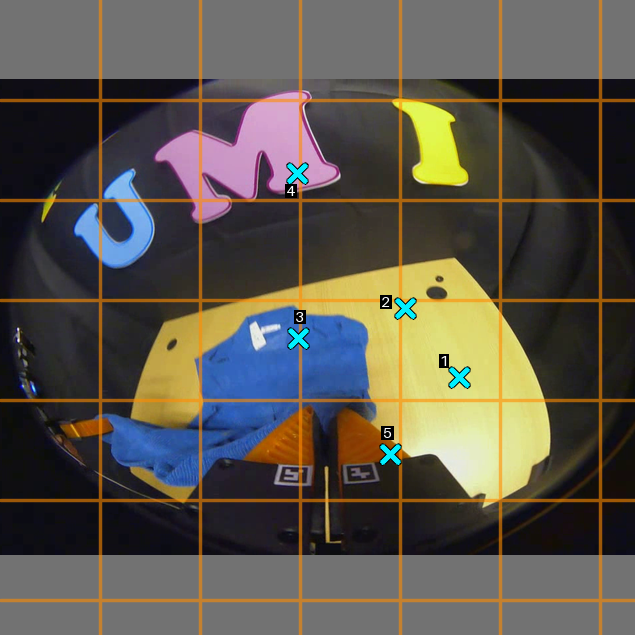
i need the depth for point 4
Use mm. 332 mm
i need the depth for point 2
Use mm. 470 mm
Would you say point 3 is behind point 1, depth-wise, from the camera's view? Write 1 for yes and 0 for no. 1
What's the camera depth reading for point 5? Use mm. 75 mm
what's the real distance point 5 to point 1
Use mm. 335 mm
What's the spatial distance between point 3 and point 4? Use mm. 411 mm
